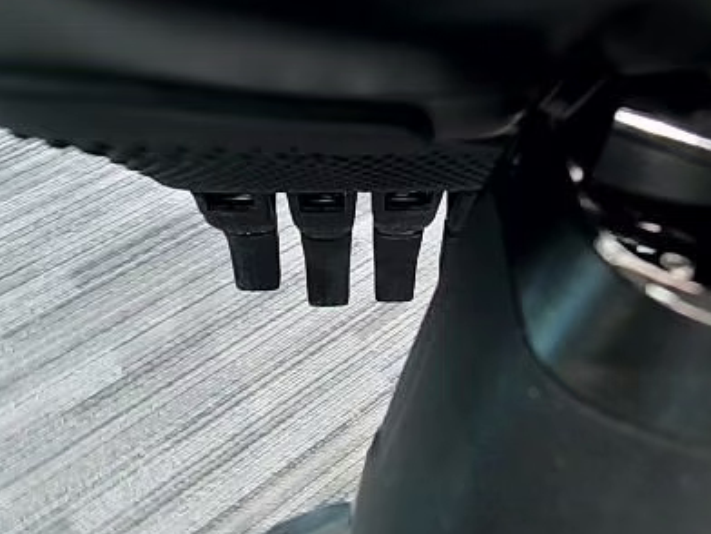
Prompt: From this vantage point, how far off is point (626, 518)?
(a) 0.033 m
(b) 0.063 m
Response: b

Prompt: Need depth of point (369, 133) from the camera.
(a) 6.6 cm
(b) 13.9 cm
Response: a

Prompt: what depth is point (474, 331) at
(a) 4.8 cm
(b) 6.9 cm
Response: b

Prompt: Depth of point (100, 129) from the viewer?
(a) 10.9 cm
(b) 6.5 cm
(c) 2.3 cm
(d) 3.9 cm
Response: b

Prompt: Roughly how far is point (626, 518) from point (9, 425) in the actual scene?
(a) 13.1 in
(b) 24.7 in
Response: b

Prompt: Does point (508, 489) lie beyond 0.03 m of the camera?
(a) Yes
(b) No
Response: a

